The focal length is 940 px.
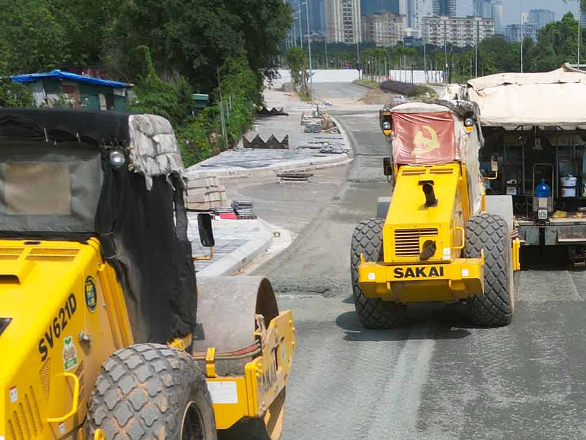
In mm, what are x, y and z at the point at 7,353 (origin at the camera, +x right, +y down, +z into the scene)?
(-1365, 638, 4392)

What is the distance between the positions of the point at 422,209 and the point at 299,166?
860 inches

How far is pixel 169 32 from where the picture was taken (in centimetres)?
5184

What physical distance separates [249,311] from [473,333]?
446 centimetres

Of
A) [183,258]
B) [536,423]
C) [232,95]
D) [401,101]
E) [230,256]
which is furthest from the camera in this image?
[232,95]

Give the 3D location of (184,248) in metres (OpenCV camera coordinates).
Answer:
(-0.73, 0.19, 6.26)

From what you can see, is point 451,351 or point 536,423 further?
point 451,351

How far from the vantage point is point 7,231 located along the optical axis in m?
5.33

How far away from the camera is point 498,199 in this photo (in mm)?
13455

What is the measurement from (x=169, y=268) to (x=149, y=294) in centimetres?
26

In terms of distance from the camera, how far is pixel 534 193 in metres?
15.0

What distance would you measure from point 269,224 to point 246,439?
13.6 m

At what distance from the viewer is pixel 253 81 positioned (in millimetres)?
52145

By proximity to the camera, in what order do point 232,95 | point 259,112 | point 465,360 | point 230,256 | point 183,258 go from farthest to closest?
point 259,112 → point 232,95 → point 230,256 → point 465,360 → point 183,258

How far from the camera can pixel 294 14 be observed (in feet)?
202

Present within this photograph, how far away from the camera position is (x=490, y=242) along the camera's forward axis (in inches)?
425

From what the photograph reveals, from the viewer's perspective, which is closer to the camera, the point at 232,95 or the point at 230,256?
the point at 230,256

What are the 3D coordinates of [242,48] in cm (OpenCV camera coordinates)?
(-287, -966, 5335)

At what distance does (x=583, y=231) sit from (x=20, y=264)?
422 inches

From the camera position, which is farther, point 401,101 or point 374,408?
point 401,101

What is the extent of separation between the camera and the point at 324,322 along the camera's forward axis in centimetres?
1134

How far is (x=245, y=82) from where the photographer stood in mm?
50413

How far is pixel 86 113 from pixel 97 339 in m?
1.29
